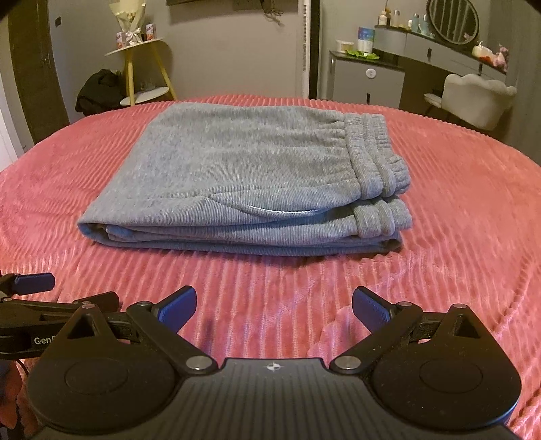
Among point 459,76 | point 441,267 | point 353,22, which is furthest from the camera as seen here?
point 353,22

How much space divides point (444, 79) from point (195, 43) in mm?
1695

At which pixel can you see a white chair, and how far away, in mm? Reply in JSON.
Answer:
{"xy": [473, 98], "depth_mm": 867}

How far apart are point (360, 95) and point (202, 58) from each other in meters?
1.187

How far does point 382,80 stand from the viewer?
1128 millimetres

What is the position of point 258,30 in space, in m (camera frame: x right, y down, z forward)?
(-0.134, -1.396, 1.340)

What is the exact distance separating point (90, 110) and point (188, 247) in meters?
2.054

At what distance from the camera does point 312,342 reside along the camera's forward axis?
155mm

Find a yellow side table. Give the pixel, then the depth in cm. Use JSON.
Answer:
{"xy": [142, 68], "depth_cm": 148.9}

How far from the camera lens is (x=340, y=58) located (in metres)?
1.108

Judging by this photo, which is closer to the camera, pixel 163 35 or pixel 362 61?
pixel 362 61

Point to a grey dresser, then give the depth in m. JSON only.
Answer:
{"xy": [368, 78], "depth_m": 1.138}

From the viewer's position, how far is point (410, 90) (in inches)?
45.97

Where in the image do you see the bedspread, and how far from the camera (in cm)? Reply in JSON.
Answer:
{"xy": [456, 210], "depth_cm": 27.7}

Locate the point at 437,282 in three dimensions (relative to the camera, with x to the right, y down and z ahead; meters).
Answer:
(0.147, 0.046, 0.197)

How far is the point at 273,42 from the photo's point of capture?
139.8cm

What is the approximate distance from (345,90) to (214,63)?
39.83 inches

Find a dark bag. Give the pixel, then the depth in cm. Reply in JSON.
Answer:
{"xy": [100, 90], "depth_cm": 135.4}

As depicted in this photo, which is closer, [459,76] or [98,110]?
[459,76]

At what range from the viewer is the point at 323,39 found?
1.261 metres

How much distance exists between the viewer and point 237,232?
0.184 m

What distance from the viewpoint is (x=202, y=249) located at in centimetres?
20.6
